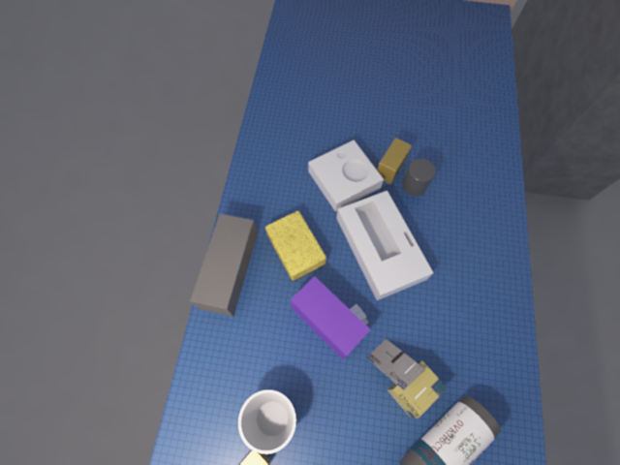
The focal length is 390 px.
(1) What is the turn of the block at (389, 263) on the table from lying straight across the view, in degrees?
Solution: 67
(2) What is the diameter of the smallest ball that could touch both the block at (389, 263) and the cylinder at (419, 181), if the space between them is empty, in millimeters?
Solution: 49
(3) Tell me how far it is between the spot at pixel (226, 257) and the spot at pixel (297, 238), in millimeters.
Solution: 130
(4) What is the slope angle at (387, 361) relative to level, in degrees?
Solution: 41
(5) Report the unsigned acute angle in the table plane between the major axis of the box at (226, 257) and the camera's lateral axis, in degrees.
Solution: 78
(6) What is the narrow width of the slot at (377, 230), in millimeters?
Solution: 40
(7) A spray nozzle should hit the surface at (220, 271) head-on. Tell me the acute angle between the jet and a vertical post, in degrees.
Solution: 0
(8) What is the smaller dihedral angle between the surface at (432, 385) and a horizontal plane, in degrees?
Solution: 0
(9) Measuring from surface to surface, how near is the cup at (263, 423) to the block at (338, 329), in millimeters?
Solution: 107
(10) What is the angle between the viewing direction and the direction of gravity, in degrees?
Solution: 23
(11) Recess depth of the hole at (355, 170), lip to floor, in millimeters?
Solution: 12
